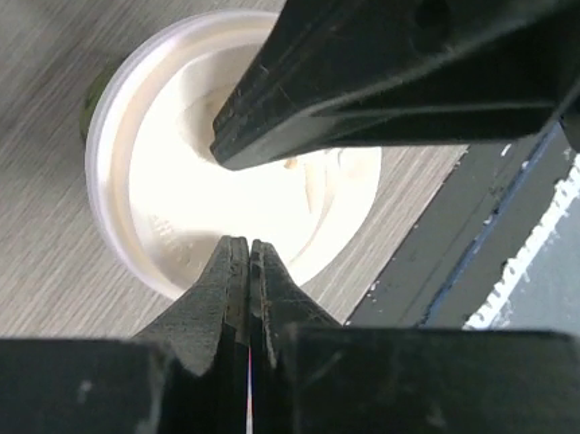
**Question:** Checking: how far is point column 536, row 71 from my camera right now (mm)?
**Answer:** 106 millimetres.

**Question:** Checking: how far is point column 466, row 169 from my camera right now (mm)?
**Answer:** 366 millimetres.

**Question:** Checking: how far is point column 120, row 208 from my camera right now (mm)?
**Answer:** 132 millimetres.

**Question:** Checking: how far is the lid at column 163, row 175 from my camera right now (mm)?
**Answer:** 132 millimetres.

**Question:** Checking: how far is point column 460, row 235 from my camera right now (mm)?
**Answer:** 381 millimetres.

